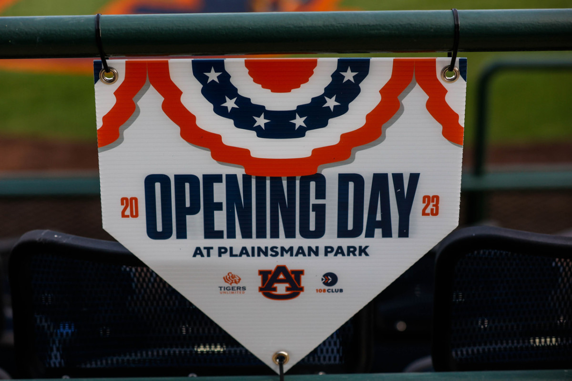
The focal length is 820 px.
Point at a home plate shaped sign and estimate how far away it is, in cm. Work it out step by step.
Pixel: (280, 184)
Edges: (103, 189), (458, 178)
Size in the image = √((458 - 103)² + (189 - 178)²) = 355 px
True size ≈ 42.0 cm
Depth = focal length × true size / size in the image = 820 × 42.0 / 355 = 97.0 cm
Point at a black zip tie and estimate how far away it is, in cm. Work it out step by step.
Pixel: (454, 40)
Edges: (452, 71), (456, 8)
Size in the image = √((456 - 452)² + (71 - 8)²) = 63 px
True size ≈ 7.1 cm
Depth = focal length × true size / size in the image = 820 × 7.1 / 63 = 92.4 cm
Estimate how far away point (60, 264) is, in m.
1.024
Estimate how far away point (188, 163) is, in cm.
96.5
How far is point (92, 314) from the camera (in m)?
1.047
